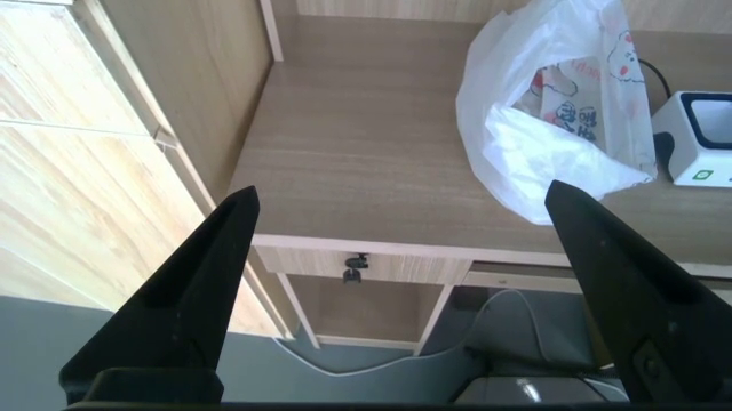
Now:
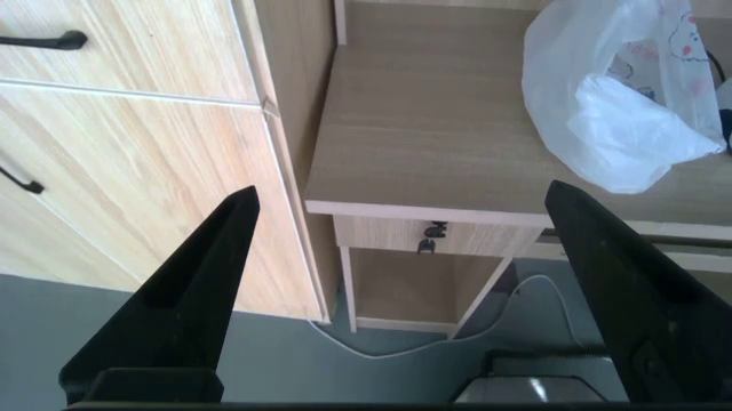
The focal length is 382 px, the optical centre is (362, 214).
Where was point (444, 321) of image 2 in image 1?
[405, 339]
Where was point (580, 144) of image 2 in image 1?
[498, 174]
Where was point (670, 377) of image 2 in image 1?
on the gripper
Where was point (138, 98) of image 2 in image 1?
[26, 127]
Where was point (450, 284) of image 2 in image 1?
[413, 301]
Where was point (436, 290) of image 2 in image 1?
[399, 307]
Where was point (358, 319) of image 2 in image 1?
[318, 336]
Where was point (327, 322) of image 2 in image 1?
[290, 338]
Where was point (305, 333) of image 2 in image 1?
[269, 350]
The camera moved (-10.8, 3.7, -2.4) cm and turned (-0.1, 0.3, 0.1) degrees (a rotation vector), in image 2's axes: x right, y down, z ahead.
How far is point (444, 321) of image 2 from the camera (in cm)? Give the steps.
In image 1: (405, 339)
Lens distortion: small
Without the rotation = (405, 339) rotated by (0.1, -0.3, -0.1) degrees = (403, 338)
Shift in x = 403 - 444 = -41 px
Pixels from centre = 403 - 362 = 41 px
Depth = (focal length * move right - pixels from centre * move ahead) / shift = (382 * (-10.8) - 41 * (-2.4)) / (-41) = (-4125.6 - (-98.4)) / (-41) = -4027.2 / (-41) = 98.2 cm
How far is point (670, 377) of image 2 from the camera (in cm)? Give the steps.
In image 1: it moves with the camera, so can't triangulate
Depth ≈ 7.8 cm
